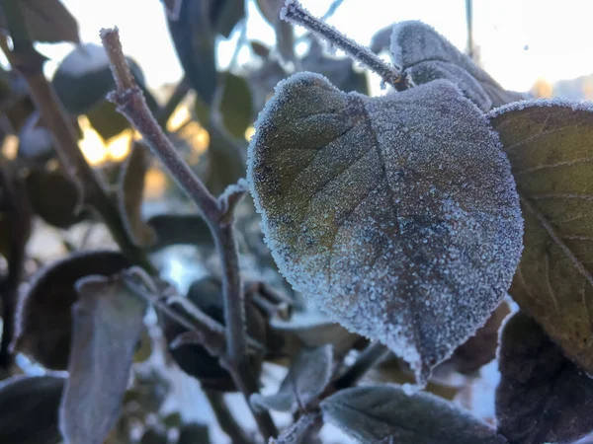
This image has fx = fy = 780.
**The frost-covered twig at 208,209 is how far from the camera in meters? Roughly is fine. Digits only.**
0.19

